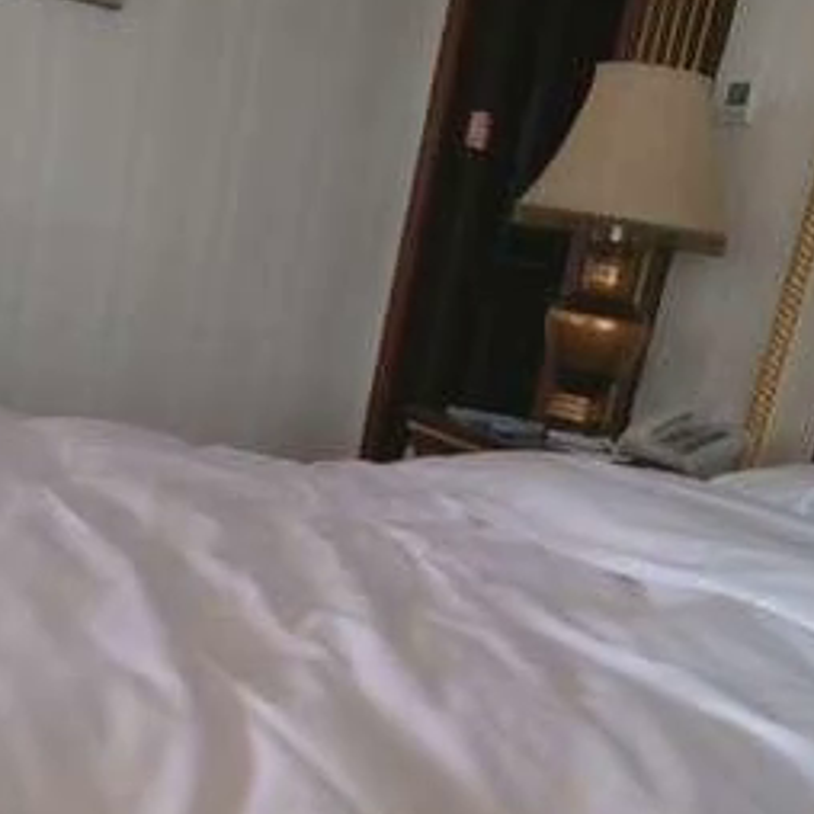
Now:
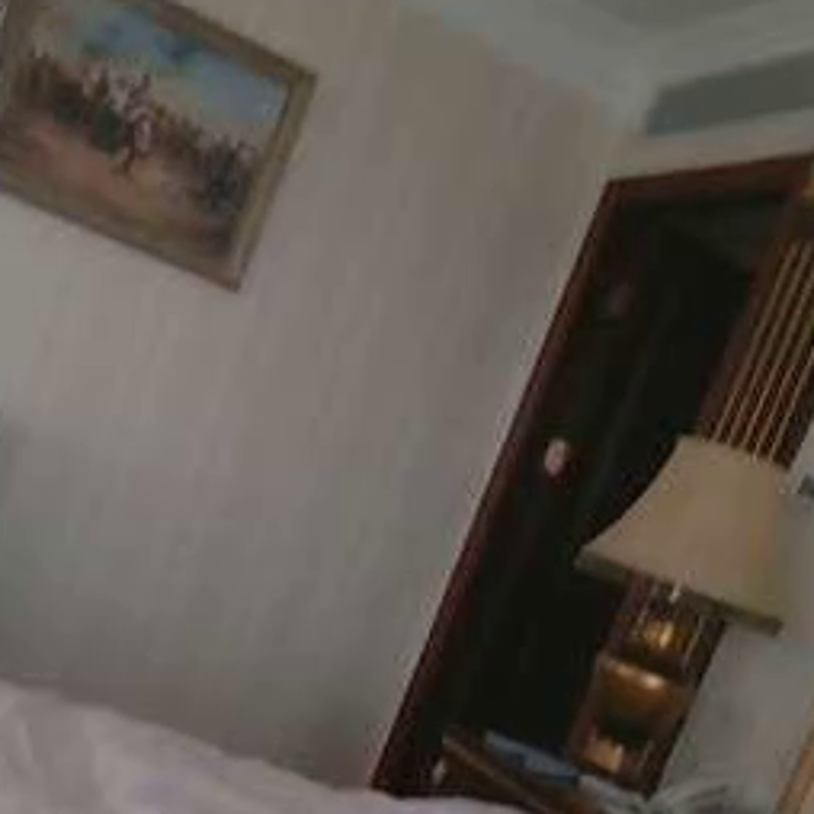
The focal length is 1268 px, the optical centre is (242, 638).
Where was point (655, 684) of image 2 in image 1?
[609, 326]
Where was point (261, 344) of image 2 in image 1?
[155, 63]
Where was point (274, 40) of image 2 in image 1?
out of view
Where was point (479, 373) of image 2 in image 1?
[386, 53]
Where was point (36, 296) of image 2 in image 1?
out of view
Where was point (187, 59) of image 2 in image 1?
out of view
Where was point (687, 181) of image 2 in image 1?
out of view
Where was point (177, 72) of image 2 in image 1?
out of view
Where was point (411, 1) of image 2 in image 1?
out of view
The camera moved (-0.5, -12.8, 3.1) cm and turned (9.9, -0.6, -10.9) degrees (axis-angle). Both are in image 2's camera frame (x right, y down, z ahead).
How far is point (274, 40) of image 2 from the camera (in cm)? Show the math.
Match in image 1: out of view, so can't triangulate
Estimated depth ~ 328.8 cm
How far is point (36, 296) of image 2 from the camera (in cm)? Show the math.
Match in image 1: out of view, so can't triangulate
Estimated depth ~ 326.2 cm
